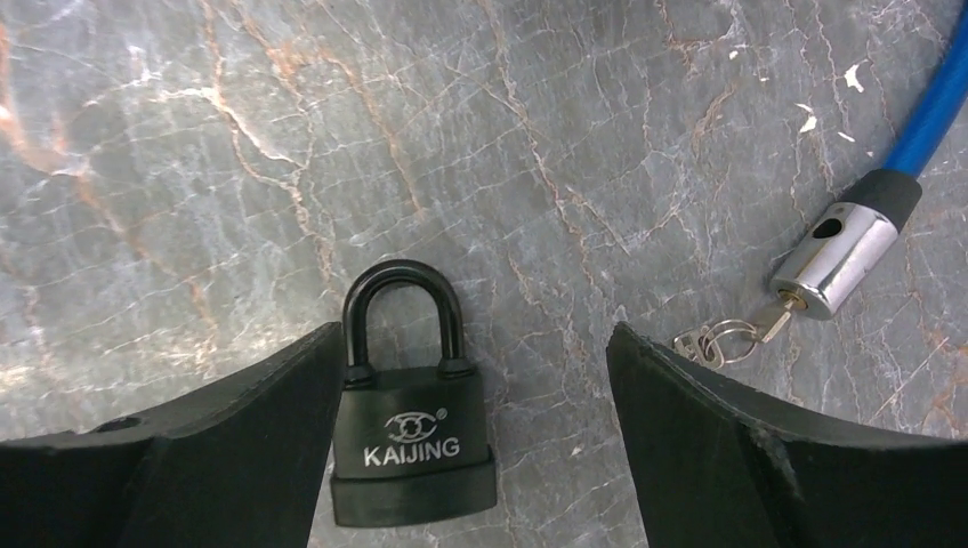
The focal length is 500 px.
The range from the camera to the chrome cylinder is 18 cm.
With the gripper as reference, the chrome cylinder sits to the right.
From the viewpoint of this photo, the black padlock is 16 cm away.
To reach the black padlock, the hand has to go left.
